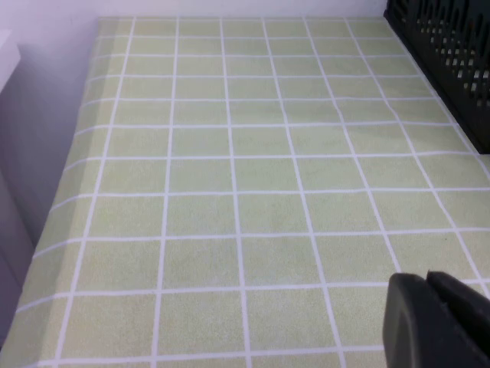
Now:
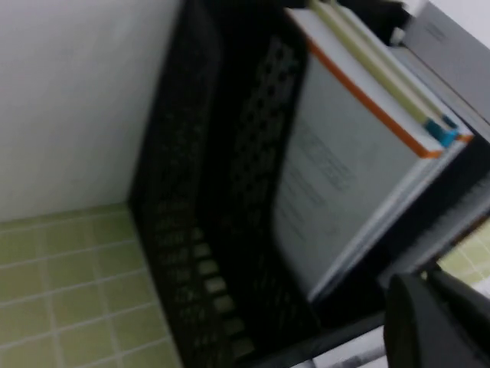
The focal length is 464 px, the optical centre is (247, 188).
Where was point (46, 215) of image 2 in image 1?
[314, 13]
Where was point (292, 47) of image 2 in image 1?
out of view
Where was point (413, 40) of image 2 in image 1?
out of view
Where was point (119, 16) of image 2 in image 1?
out of view
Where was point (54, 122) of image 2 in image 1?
out of view
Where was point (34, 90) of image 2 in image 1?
out of view
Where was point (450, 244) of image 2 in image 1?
out of view
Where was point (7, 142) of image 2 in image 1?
out of view
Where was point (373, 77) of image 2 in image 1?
out of view
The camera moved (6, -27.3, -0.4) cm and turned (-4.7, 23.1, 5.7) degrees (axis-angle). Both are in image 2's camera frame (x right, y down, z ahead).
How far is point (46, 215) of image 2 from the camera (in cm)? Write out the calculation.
Same point in image 1: (314, 13)
Lens distortion: small
With the camera's turn undone = (314, 13) rotated by (4.7, -23.1, -5.7) degrees = (101, -35)
Shift in y = -35 − 215 = -250 px
Pixels from centre = -35 − 188 = -223 px
Depth = (focal length × move down − pixels from centre × move ahead) / shift = (464 × (-27.3) − (-223) × (-0.4)) / (-250) = (-12667.2 − 89.2) / (-250) = -12756.4 / (-250) = 51.0 cm
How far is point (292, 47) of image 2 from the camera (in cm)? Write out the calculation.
Same point in image 1: out of view, so can't triangulate
Depth by eye ≈ 36.5 cm
